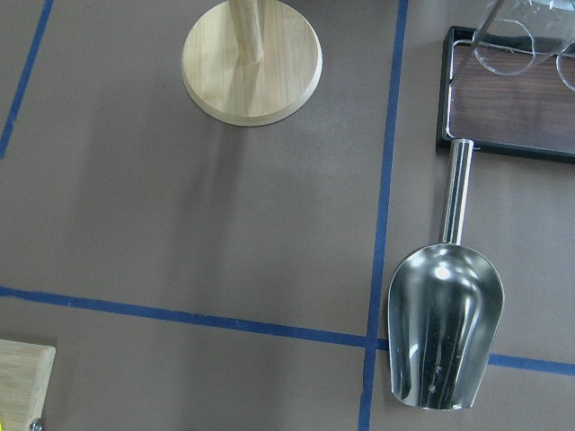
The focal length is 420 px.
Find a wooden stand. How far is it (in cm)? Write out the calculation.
Position in the image: (252, 53)
Endpoints: (181, 62), (322, 62)
Size in the image = 322 - 181 = 141 px
Physical size ≈ 14.9 cm
Depth = focal length * physical size / size in the image = 420 * 14.9 / 141 = 44.4 cm
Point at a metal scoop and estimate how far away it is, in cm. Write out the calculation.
Position in the image: (446, 291)
Endpoints: (402, 262), (502, 289)
Size in the image = sqrt((502 - 402)^2 + (289 - 262)^2) = 104 px
Physical size ≈ 8.6 cm
Depth = focal length * physical size / size in the image = 420 * 8.6 / 104 = 34.7 cm
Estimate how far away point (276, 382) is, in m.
0.379
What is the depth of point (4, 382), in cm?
36.7
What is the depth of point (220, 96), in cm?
43.4
